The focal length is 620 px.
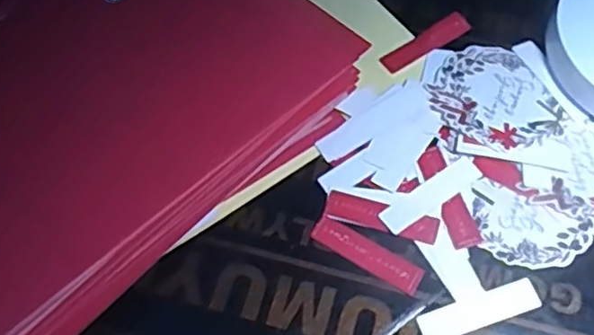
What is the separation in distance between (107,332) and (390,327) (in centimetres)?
13.7

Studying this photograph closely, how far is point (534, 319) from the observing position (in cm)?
30.2

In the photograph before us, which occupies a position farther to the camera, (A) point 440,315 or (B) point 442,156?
(B) point 442,156

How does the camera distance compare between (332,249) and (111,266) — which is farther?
(332,249)

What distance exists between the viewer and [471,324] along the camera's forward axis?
30.2 centimetres

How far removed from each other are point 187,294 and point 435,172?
0.146 metres

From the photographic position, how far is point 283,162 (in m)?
0.350

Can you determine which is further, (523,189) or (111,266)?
(523,189)

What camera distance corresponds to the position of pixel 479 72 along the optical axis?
363mm

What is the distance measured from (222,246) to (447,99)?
15.0 cm

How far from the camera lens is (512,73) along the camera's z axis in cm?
36.3

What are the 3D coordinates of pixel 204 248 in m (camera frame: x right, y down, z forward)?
(-0.048, 0.042, 0.326)

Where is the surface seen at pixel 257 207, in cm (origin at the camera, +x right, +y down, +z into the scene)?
(-2.2, 2.2, 33.9)

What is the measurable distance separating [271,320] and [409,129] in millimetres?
129

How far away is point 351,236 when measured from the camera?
32.5cm

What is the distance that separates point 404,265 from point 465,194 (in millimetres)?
51

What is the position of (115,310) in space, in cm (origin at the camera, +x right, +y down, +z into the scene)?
(-8.9, 7.0, 30.4)

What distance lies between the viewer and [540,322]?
0.987ft

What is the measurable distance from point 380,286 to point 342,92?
11.5 centimetres

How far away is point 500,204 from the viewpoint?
0.328 metres

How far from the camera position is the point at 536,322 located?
301 millimetres
